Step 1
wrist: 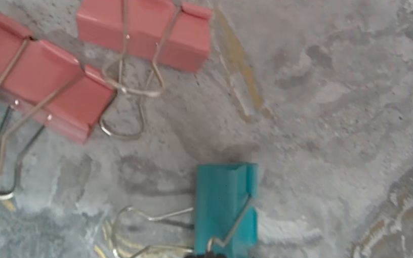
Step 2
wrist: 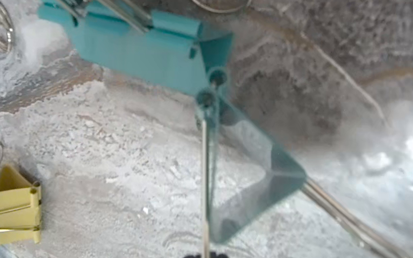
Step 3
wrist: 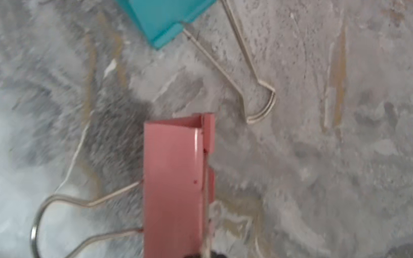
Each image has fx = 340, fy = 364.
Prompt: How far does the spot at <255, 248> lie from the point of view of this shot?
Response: About 172 mm.

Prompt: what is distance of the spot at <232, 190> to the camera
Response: About 162 mm.

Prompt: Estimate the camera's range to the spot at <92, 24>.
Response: About 128 mm.

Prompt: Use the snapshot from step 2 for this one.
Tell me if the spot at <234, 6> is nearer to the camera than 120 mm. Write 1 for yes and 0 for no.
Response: 1

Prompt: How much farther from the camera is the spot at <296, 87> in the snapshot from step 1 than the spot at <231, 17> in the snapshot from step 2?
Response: 70 mm.

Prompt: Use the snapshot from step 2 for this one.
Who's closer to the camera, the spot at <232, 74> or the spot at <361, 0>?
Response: The spot at <361, 0>.

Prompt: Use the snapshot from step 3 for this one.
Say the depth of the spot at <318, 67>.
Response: About 169 mm.

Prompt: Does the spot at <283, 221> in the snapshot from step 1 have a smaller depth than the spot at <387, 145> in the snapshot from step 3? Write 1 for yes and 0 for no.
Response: 1

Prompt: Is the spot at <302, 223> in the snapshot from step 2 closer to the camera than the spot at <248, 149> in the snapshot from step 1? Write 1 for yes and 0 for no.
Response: 1

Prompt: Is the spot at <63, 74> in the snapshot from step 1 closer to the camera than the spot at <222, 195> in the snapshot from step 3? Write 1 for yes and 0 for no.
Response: 1

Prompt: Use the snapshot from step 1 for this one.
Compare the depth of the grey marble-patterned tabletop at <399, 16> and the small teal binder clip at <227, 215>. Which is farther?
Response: The grey marble-patterned tabletop.

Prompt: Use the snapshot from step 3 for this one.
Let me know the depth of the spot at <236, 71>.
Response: About 153 mm.

